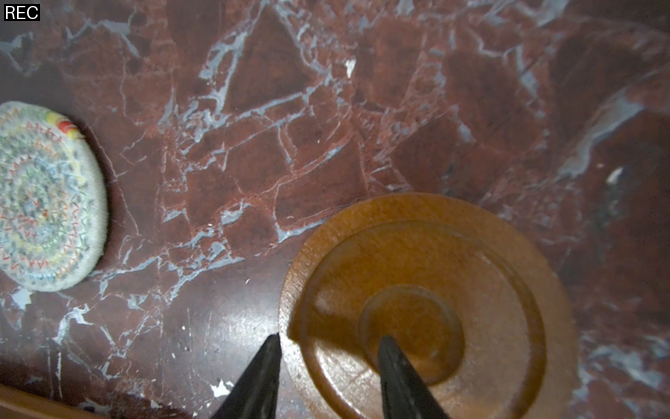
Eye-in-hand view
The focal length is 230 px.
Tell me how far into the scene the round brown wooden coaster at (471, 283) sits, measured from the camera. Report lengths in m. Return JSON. {"result_m": 0.088}
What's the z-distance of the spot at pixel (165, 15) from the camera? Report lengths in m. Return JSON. {"result_m": 0.116}
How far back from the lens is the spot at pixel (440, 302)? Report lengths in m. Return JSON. {"result_m": 0.092}
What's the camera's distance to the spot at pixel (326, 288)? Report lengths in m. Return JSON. {"result_m": 0.101}
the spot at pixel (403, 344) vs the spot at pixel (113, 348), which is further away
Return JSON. {"result": "spot at pixel (113, 348)"}
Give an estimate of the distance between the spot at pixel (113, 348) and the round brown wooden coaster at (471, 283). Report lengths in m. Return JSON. {"result_m": 0.201}
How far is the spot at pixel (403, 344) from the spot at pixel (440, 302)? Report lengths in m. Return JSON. {"result_m": 0.023}
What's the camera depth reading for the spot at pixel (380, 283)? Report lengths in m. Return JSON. {"result_m": 0.096}
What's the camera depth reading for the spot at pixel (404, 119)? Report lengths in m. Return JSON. {"result_m": 0.096}
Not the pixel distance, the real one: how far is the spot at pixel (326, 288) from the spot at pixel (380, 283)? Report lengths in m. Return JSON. {"result_m": 0.022}
